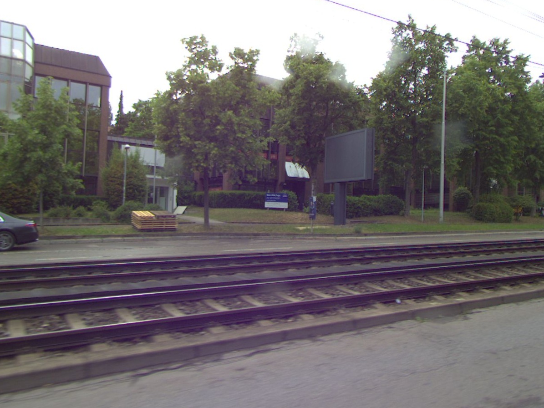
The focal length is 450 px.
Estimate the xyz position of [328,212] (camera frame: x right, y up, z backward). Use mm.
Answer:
(3862, -585, -31568)

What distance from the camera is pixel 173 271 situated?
8.69 meters

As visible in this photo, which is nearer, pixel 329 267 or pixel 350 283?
pixel 350 283

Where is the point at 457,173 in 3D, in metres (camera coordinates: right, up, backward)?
(16.05, 2.58, -40.16)

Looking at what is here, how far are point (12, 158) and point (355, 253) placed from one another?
15.6m

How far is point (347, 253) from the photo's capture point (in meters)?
13.2

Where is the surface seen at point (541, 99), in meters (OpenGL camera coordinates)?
(23.76, 8.86, -41.42)

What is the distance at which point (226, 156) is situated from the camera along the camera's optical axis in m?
21.6

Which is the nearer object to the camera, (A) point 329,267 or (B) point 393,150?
(A) point 329,267

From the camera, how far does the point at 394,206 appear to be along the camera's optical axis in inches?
1495

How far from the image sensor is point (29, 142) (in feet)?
57.8

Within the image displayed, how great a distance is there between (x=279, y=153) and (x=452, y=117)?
14.0 meters

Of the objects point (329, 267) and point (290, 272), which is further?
point (329, 267)

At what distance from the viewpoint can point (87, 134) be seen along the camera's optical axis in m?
35.9

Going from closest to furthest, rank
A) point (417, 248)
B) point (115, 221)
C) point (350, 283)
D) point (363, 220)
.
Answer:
point (350, 283) < point (417, 248) < point (115, 221) < point (363, 220)

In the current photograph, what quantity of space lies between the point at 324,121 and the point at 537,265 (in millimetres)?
19488

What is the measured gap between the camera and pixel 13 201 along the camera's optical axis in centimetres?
2339

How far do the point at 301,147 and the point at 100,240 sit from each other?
1662 centimetres

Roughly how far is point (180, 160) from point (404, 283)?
1523 cm

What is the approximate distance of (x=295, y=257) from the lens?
10.5m

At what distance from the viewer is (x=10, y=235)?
15.3 m

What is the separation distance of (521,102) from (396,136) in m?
12.2

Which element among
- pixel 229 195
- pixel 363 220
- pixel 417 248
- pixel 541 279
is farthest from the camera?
pixel 229 195
